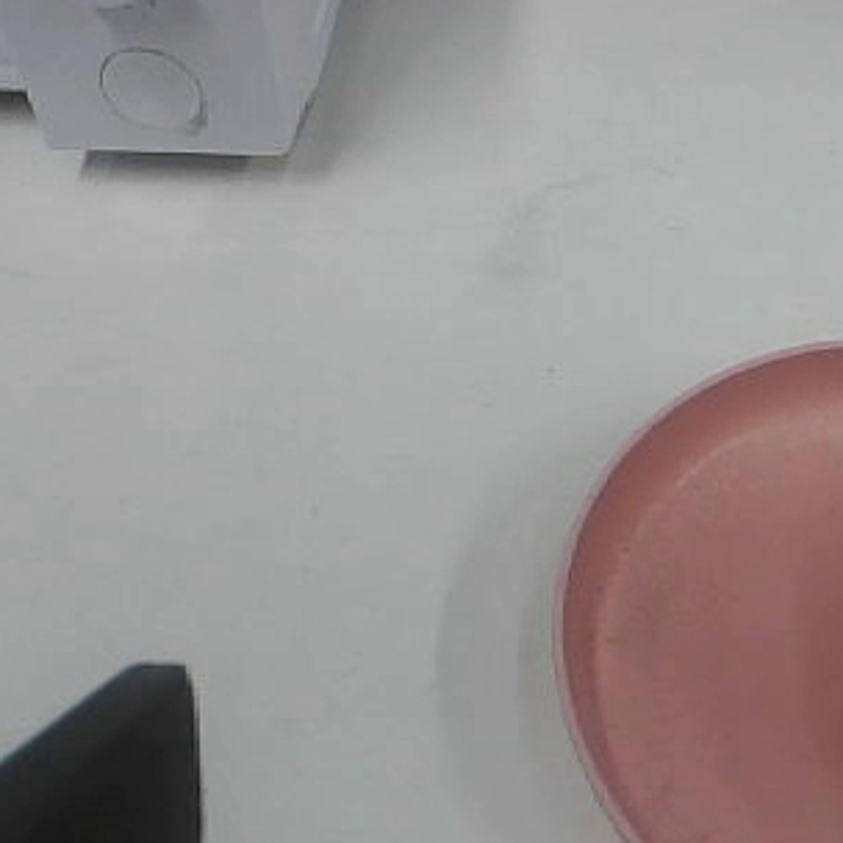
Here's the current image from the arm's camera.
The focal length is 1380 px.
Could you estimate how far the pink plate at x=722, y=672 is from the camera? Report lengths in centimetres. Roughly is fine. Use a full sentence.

Seen from the camera, the pink plate at x=722, y=672 lies at a depth of 38 cm.

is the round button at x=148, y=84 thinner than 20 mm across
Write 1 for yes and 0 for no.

0

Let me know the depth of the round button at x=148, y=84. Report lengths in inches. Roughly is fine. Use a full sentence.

The round button at x=148, y=84 is at a depth of 19 in.

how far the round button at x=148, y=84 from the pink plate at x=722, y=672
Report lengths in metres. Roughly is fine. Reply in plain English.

Straight-line distance, the round button at x=148, y=84 to the pink plate at x=722, y=672: 0.29 m.

